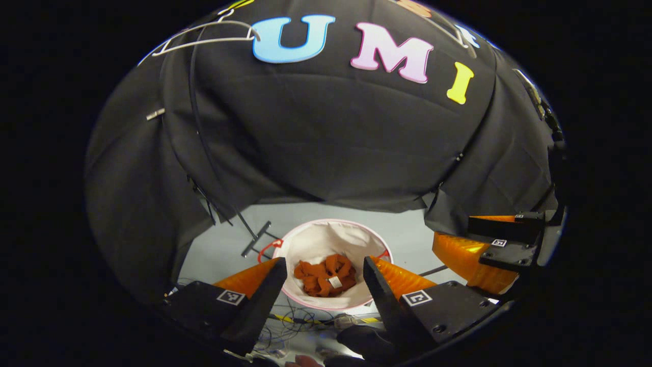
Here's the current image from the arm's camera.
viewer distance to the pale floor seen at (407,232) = 105.8 cm.
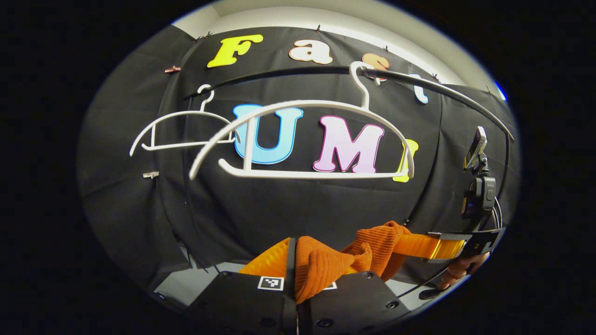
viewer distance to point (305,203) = 75.4 cm.
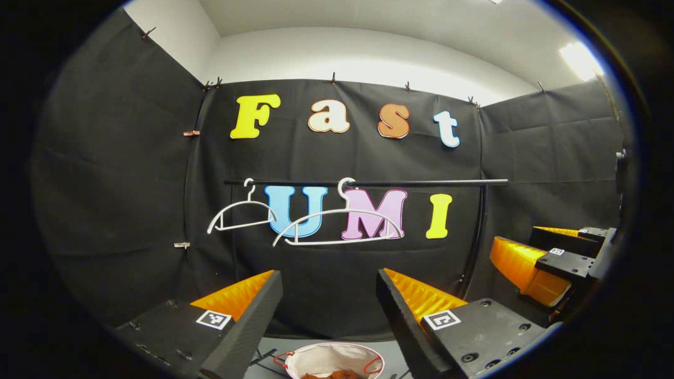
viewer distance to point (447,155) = 108.4 cm.
